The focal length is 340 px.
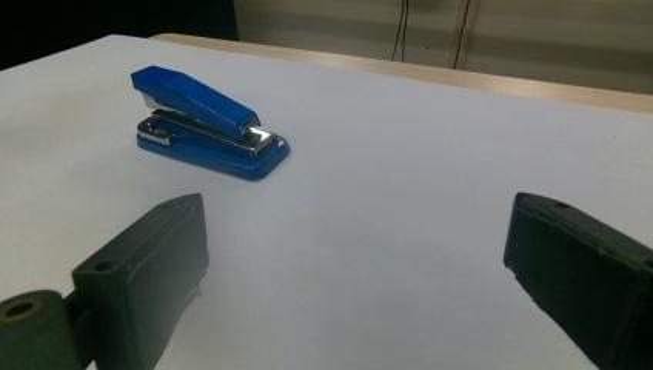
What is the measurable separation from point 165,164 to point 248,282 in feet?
0.46

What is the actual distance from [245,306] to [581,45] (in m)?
1.48

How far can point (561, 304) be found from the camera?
7.7 cm

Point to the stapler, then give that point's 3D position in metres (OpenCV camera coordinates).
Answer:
[208, 122], at (-0.087, -0.047, 0.250)

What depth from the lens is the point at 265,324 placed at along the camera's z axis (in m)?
0.16

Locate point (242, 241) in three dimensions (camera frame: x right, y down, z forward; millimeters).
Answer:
(-50, 34, 201)

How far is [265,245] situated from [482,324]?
0.12m

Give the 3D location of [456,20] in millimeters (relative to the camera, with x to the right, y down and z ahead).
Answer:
(508, -636, 1283)

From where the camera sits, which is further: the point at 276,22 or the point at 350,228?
the point at 276,22

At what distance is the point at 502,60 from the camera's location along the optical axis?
1301mm

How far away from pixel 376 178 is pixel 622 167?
0.585 ft

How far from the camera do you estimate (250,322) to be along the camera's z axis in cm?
16.2

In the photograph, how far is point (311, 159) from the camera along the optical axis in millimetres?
263

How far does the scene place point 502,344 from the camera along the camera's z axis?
149 mm

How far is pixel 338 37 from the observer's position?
1475mm

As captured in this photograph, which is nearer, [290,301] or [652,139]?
[290,301]

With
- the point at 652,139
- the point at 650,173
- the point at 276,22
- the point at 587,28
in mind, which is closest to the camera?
the point at 650,173

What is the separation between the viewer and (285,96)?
35.1 centimetres
